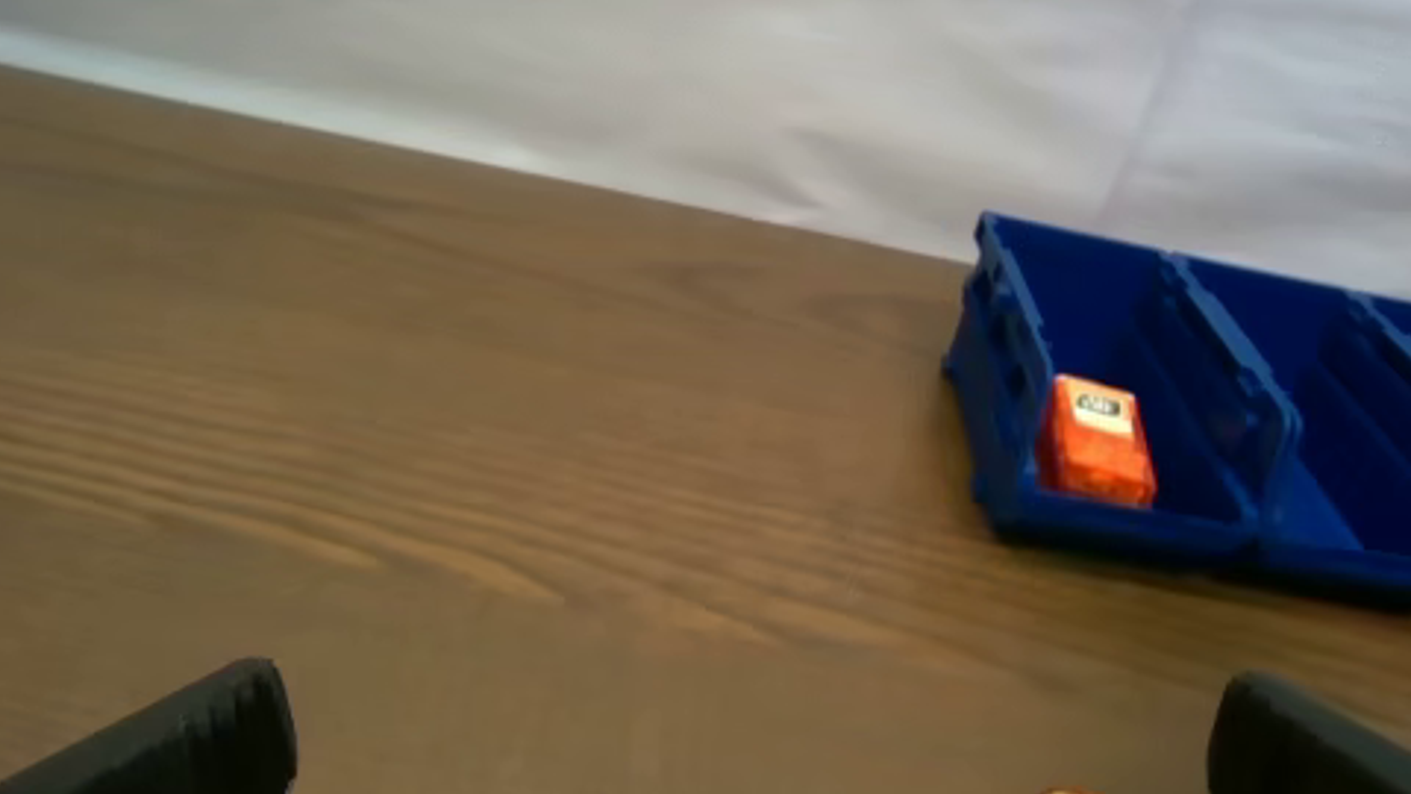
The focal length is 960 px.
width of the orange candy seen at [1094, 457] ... 4.2 cm
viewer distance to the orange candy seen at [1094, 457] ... 37.6 cm
